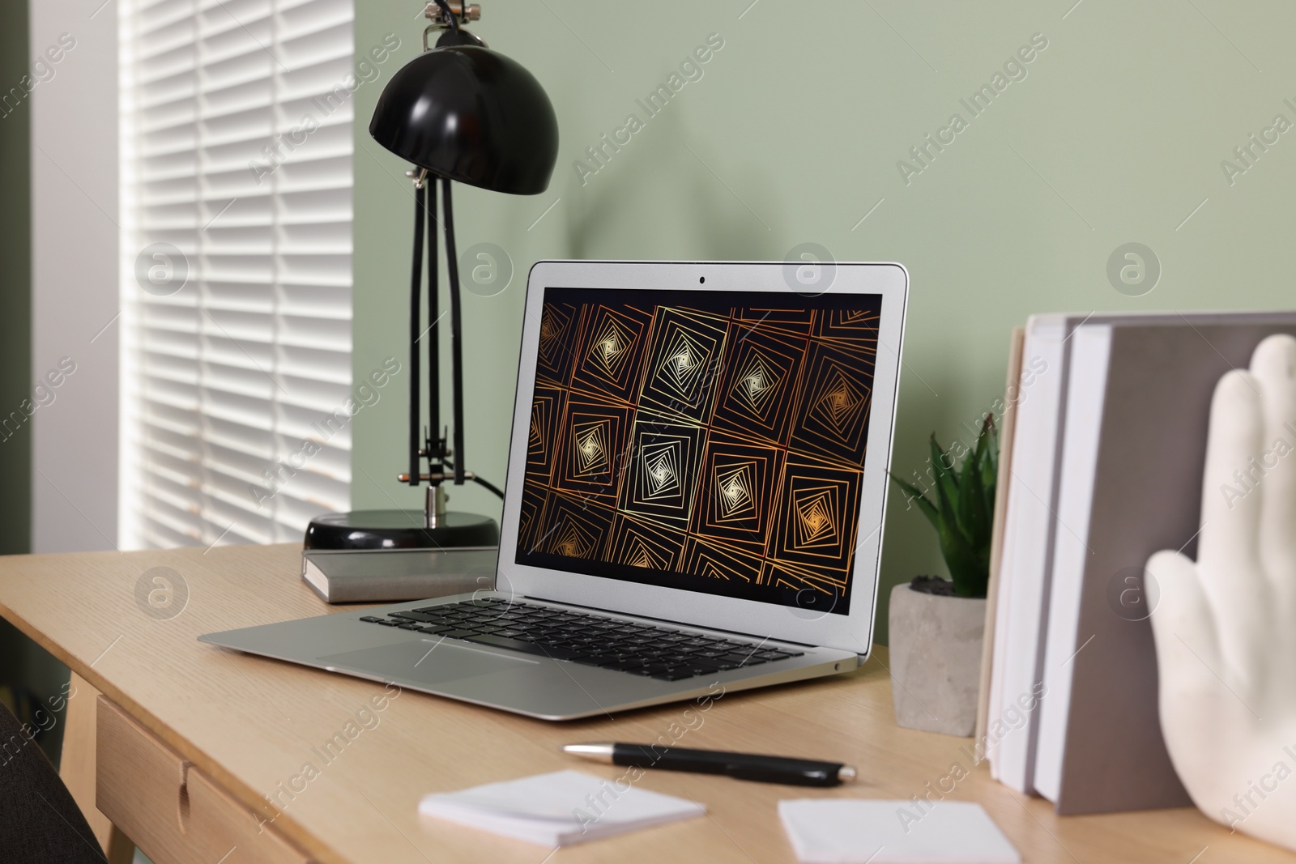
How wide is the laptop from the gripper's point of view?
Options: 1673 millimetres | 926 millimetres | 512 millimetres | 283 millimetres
283 millimetres
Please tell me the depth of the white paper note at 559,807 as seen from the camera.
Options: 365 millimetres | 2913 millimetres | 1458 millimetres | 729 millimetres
729 millimetres
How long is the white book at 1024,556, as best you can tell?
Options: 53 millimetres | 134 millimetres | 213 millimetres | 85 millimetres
213 millimetres
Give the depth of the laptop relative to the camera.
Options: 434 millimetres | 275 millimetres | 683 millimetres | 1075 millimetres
1075 millimetres
